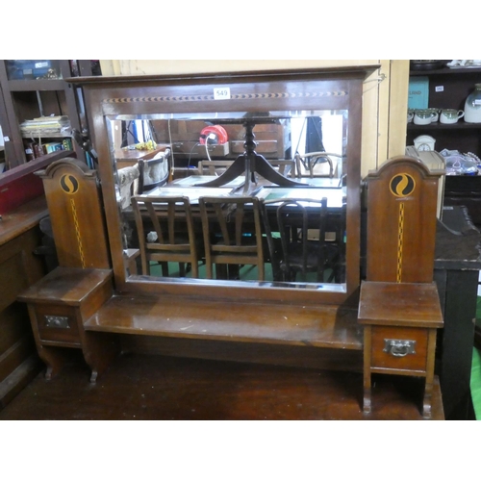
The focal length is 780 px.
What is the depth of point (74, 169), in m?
2.102
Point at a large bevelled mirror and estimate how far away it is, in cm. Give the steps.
Location: (232, 165)
Edges: (99, 158), (359, 200)
Size in the image = sqrt((359 - 99)^2 + (200 - 158)^2) = 263 px
True size ≈ 70.4 cm
Distance = focal length * true size / size in the image = 780 * 70.4 / 263 = 208.8 cm
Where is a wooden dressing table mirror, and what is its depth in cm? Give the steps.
Location: (230, 302)
Edges: (218, 74), (239, 360)
Size in the image = sqrt((239 - 218)^2 + (360 - 74)^2) = 287 px
True size ≈ 74.5 cm
Distance = focal length * true size / size in the image = 780 * 74.5 / 287 = 202.5 cm
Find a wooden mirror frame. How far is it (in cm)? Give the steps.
Location: (203, 100)
Edges: (90, 126), (359, 184)
Size in the image = sqrt((359 - 90)^2 + (184 - 126)^2) = 275 px
True size ≈ 69.3 cm
Distance = focal length * true size / size in the image = 780 * 69.3 / 275 = 196.6 cm
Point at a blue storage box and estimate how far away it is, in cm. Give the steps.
Location: (418, 92)
Edges: (417, 108), (419, 77)
Size in the image = sqrt((419 - 417)^2 + (108 - 77)^2) = 31 px
True size ≈ 14.9 cm
Distance = focal length * true size / size in the image = 780 * 14.9 / 31 = 374.9 cm
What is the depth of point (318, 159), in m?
2.046
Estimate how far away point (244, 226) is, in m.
2.137
